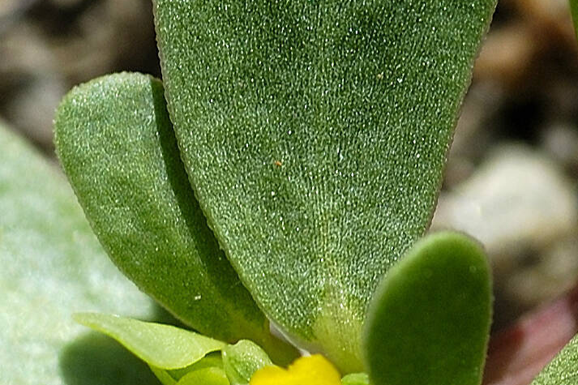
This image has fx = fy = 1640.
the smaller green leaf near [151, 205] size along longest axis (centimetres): 1
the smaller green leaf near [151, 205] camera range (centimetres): 5
